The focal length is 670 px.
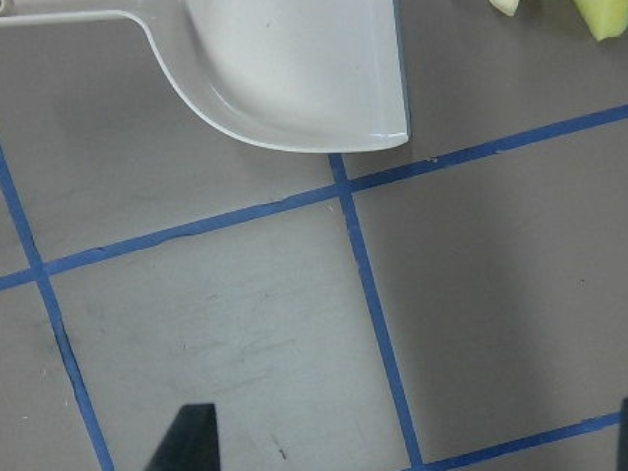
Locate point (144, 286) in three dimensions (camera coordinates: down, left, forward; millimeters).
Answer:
(39, 127, 517)

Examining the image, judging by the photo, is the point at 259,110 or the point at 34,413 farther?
the point at 34,413

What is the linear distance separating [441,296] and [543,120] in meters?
0.152

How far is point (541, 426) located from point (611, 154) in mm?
219

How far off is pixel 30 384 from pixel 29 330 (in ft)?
0.143

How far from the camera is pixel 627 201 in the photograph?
489mm

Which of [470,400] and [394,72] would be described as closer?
[394,72]

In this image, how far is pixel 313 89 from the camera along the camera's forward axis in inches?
19.11

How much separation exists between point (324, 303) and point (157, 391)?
14.8cm

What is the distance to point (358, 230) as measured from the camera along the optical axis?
50.3 cm

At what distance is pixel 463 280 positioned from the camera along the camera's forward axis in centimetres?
50.4

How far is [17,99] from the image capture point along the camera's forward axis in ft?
1.647

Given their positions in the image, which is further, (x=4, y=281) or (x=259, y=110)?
(x=4, y=281)

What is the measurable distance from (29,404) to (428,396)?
0.311 metres

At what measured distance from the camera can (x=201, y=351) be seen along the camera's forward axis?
52.3cm

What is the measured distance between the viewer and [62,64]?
497 millimetres

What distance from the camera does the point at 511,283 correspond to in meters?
0.502

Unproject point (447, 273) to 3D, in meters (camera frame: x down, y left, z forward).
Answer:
(0.029, -0.102, 0.504)

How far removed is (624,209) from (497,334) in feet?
0.446

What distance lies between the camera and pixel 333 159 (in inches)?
19.54

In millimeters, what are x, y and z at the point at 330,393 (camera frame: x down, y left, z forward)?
(124, -13, 522)
